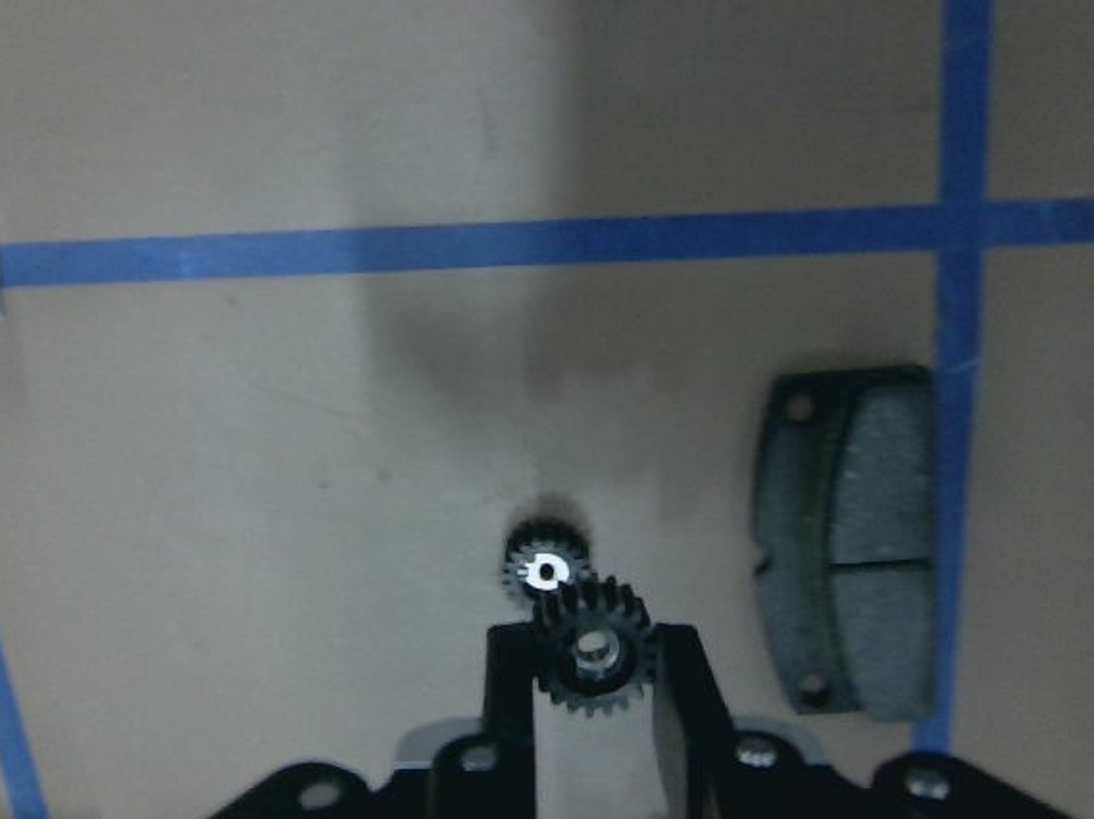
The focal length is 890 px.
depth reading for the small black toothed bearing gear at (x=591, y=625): 146 millimetres
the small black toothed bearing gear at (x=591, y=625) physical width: 19 millimetres
